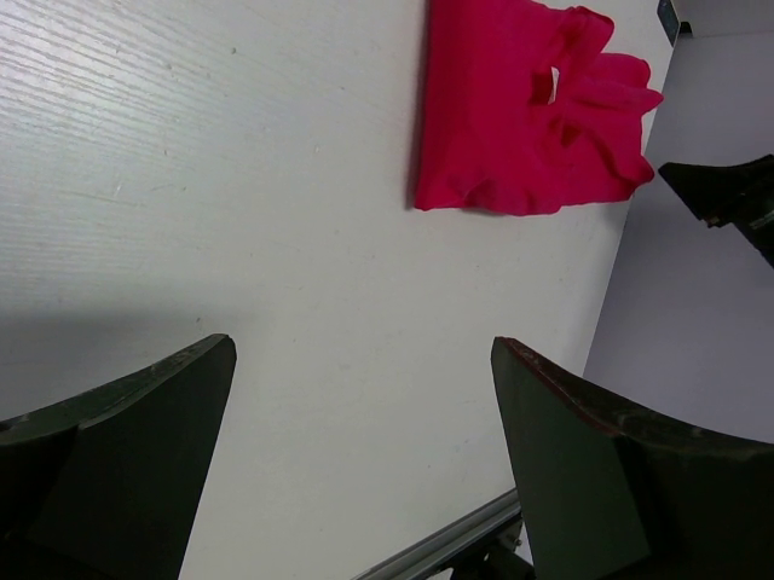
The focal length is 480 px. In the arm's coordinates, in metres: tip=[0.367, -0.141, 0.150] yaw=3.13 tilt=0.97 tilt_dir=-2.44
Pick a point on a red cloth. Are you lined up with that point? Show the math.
Red cloth: pixel (503, 151)
Spot straight below the gripper: (168, 272)
Offset right in the image ~ 0.238 m
Offset up in the image ~ 0.055 m
Image right, in the arm's axes = (cos(yaw), sin(yaw)) = (cos(3.13), sin(3.13)) = (-1.000, 0.012)
Image up, in the arm's axes = (-sin(yaw), cos(yaw)) = (-0.012, -1.000)
Move = offset right * image right + offset up * image up = 0.238 * (-1.000, 0.012) + 0.055 * (-0.012, -1.000) = (-0.239, -0.052) m
Target = tip + move = (0.367, -0.141) + (-0.239, -0.052) = (0.128, -0.193) m
Length of the move = sqrt((-0.239)**2 + (-0.052)**2) = 0.245 m
Lined up (within 0.02 m)? 0.245 >= 0.02, so no
